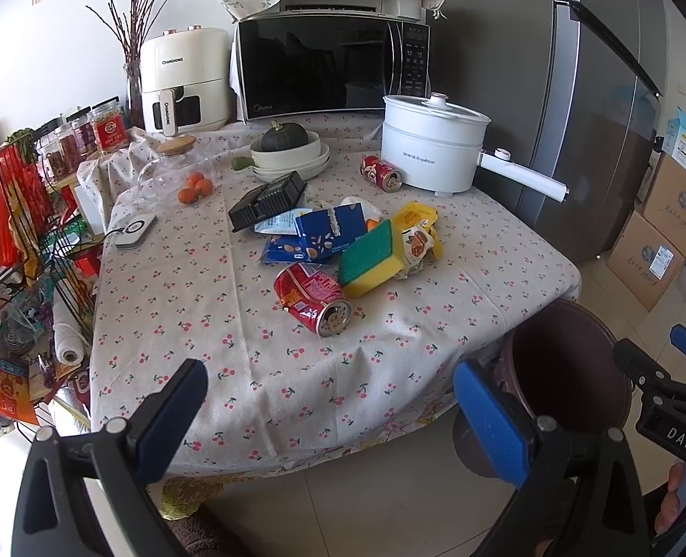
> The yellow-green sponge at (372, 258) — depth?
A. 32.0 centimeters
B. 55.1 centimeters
A. 32.0 centimeters
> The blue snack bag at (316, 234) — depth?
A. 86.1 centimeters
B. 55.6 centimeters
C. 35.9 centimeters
C. 35.9 centimeters
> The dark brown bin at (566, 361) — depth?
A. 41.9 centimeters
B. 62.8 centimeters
A. 41.9 centimeters
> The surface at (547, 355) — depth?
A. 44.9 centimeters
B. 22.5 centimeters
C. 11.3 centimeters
A. 44.9 centimeters
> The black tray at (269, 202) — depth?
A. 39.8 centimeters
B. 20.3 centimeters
A. 39.8 centimeters
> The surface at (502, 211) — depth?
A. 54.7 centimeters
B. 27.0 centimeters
A. 54.7 centimeters
